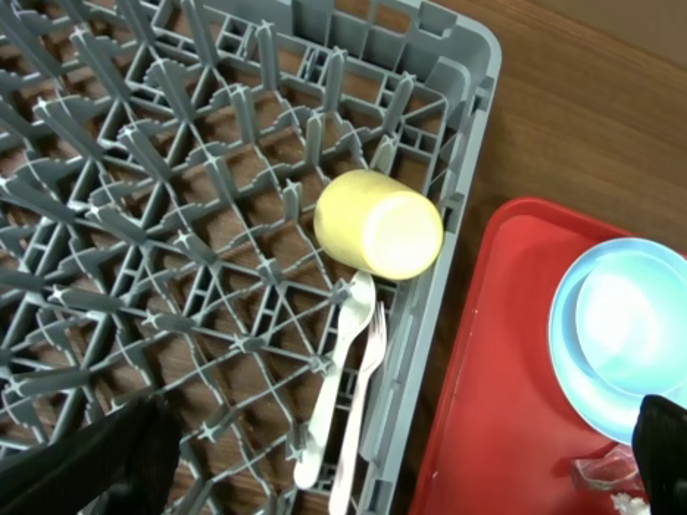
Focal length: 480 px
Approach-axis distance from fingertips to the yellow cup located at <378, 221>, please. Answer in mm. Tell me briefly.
Around 196 mm to go.
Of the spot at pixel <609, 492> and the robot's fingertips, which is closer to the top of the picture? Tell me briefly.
The robot's fingertips are nearer the top of the picture than the spot at pixel <609, 492>.
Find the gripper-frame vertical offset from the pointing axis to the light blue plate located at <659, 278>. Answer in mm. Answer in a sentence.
The gripper should go 145 mm down.
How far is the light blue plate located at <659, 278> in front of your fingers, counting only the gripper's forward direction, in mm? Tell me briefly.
314 mm more.
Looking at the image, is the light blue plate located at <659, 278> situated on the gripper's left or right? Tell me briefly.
Right, no doubt.
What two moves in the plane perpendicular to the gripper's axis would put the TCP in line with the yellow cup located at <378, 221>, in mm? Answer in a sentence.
It's 17 mm left and 39 mm down in the gripper's frame.
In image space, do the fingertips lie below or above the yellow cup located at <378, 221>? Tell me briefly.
In the frame, the fingertips are below the yellow cup located at <378, 221>.
